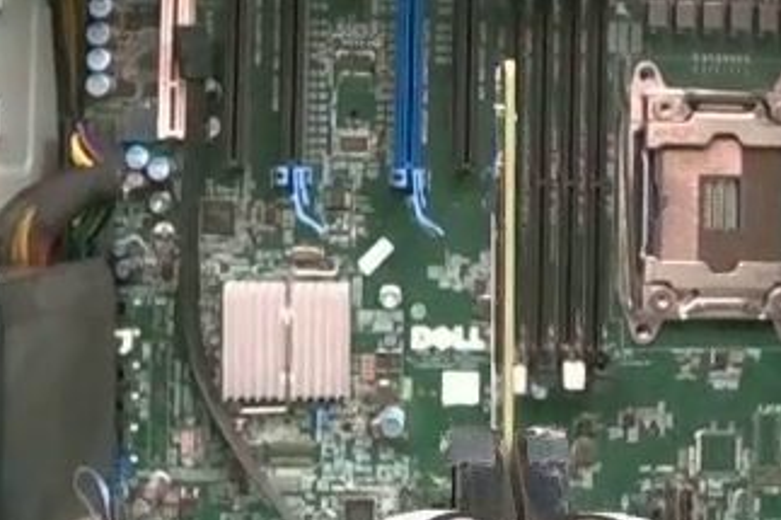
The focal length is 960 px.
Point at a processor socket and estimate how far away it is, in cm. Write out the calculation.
Position in the image: (719, 160)
Opposite edges: (721, 93), (721, 318)
Span in pixels = 318 - 93 = 225 px
Real span ≈ 8.3 cm
Depth = focal length × real span / span in pixels = 960 × 8.3 / 225 = 35.4 cm
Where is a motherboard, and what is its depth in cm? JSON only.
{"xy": [545, 114], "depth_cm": 34.7}
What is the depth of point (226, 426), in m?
0.329
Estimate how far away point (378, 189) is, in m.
0.345
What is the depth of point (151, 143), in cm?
33.6
